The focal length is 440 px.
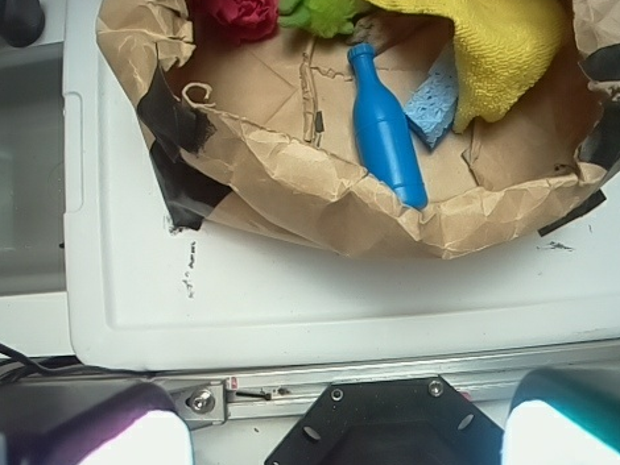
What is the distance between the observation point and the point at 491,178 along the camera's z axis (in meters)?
0.274

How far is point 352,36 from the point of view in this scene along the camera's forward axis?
290 mm

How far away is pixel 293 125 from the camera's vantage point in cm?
29.0

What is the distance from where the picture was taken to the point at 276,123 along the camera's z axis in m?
0.291

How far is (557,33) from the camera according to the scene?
236 mm

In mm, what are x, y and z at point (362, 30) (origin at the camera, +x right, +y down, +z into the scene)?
(34, -133, 288)

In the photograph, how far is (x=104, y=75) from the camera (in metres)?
0.327

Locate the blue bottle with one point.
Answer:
(385, 131)

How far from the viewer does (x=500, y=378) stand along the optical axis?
0.282 meters

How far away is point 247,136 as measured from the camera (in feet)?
0.616
